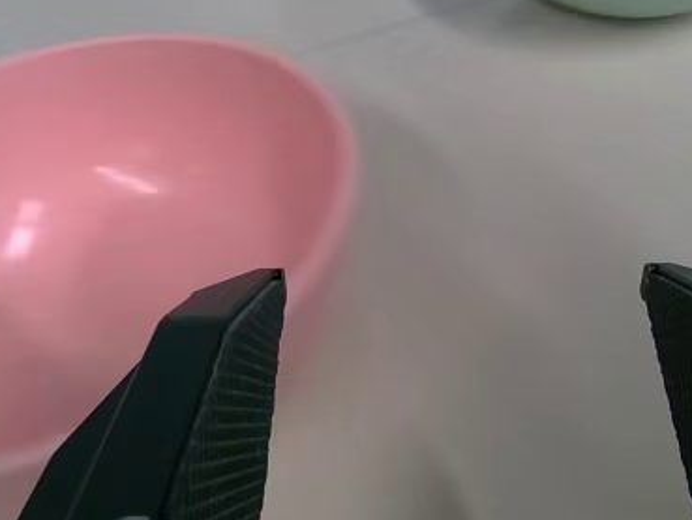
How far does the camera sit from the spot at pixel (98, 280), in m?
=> roughly 0.238 metres
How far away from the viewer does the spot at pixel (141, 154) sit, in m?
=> roughly 0.254 metres
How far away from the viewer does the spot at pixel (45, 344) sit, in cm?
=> roughly 22.5 centimetres
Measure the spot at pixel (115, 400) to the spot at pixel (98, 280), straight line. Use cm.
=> roughly 17.8 centimetres
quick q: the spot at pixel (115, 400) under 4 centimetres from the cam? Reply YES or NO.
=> NO
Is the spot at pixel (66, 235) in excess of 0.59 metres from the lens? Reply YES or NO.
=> NO
